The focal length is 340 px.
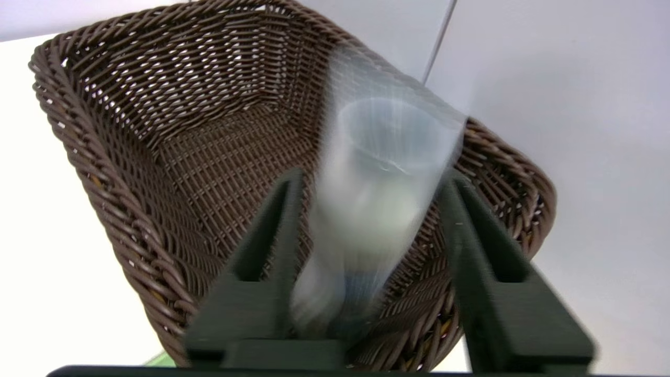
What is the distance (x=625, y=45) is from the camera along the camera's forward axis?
0.157 meters

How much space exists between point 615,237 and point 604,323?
6.4cm

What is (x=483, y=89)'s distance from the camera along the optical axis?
22.3cm

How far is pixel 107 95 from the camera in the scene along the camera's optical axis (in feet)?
0.802

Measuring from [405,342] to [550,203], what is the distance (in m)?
0.113

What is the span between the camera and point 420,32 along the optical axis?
0.249 meters

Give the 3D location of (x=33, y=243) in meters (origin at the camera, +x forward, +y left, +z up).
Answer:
(0.240, 0.217, -0.038)

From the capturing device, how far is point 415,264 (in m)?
0.253

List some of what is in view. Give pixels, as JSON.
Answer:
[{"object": "slim white bottle", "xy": [377, 199]}]

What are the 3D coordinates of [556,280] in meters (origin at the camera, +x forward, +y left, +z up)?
(0.226, -0.147, -0.060)

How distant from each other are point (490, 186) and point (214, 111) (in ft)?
0.794

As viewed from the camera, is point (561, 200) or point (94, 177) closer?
point (94, 177)

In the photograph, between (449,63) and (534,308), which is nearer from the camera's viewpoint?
(534,308)

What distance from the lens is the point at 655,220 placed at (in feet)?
0.561

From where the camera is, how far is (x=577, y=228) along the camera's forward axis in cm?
20.3

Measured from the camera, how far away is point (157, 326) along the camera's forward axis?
0.400 feet

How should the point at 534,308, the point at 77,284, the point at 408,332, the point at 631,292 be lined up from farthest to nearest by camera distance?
the point at 77,284 > the point at 631,292 > the point at 408,332 > the point at 534,308
